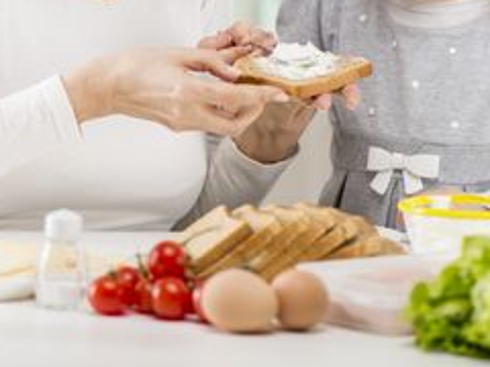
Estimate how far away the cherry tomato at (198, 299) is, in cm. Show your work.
Opposite edges: (199, 282), (200, 322)
Actual size ≈ 3.0 cm
Apparent size = √((200 - 199)² + (322 - 282)²) = 40 px
Focal length ≈ 2560 px
Depth = focal length · actual size / apparent size = 2560 · 3.0 / 40 = 192.0 cm
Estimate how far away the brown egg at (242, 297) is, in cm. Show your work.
Opposite edges: (198, 301), (278, 301)
Actual size ≈ 6.1 cm
Apparent size = 278 - 198 = 80 px
Depth = focal length · actual size / apparent size = 2560 · 6.1 / 80 = 195.2 cm
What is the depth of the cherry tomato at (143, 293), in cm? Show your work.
Opposite edges: (143, 277), (143, 313)
Actual size ≈ 2.8 cm
Apparent size = 313 - 277 = 36 px
Depth = focal length · actual size / apparent size = 2560 · 2.8 / 36 = 199.1 cm
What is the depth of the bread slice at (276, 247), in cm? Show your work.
Opposite edges: (273, 208), (273, 277)
Actual size ≈ 5.6 cm
Apparent size = 277 - 208 = 69 px
Depth = focal length · actual size / apparent size = 2560 · 5.6 / 69 = 207.8 cm
